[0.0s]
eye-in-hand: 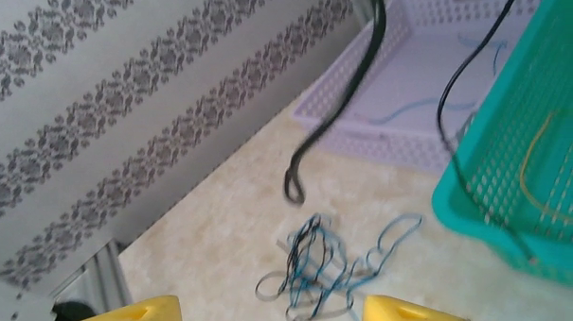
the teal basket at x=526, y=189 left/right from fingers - Right 9.6 inches.
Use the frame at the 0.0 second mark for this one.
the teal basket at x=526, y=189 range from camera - 13.8 inches.
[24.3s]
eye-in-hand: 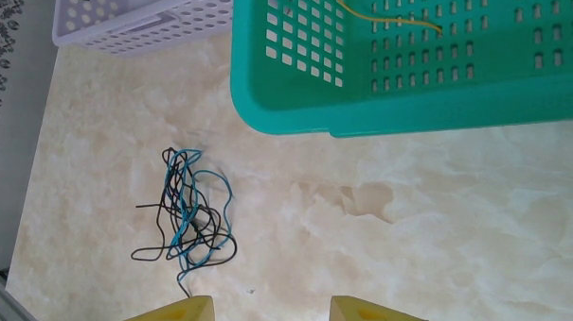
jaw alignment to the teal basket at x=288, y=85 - Right 0.5 inches, then up 0.9 inches.
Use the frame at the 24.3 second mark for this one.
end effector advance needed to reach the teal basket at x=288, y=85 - 6.3 inches.
